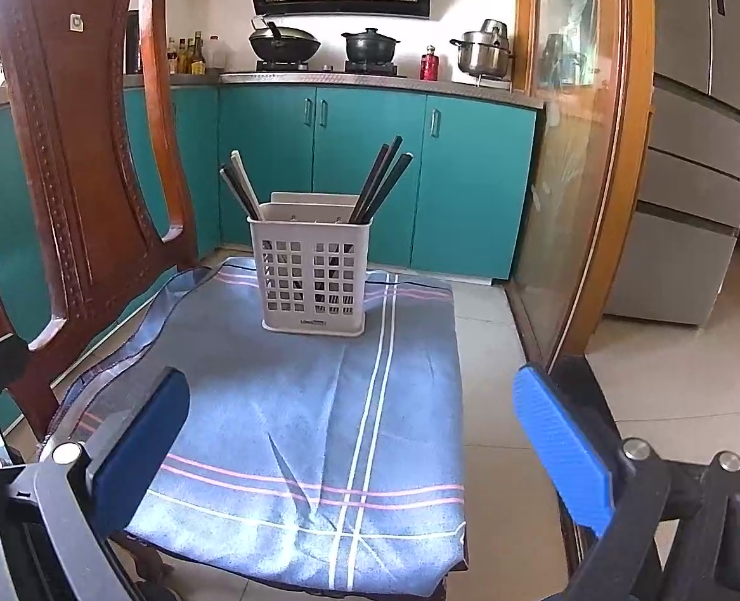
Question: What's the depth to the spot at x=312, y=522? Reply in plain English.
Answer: The spot at x=312, y=522 sits about 26.9 cm away.

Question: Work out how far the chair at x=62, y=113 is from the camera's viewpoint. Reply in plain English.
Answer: Maybe 28.0 cm.

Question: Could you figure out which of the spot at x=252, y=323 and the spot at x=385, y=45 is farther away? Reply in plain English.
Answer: I think the spot at x=385, y=45.

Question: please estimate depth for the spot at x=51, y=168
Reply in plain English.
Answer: The depth is 27.6 cm.

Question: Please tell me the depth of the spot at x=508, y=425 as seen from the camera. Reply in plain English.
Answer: Approximately 96.2 cm.

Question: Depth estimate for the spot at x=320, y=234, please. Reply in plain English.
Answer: Estimated at 43.6 cm.

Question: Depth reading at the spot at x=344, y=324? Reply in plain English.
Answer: Estimated at 50.2 cm.

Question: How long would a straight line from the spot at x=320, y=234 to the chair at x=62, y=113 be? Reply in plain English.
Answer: Just about 33.0 cm.

